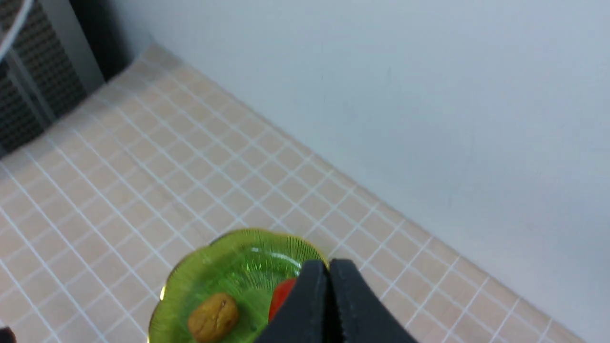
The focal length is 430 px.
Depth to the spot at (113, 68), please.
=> 101.9 centimetres
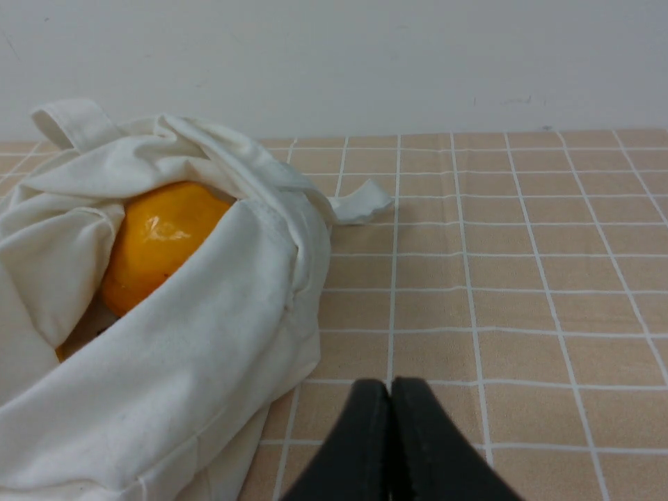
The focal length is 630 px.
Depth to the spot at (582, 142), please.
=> 58.4 centimetres
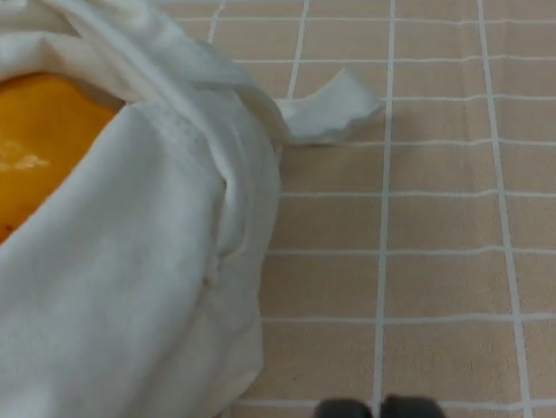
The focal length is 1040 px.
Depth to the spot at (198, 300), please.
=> 24.3 centimetres
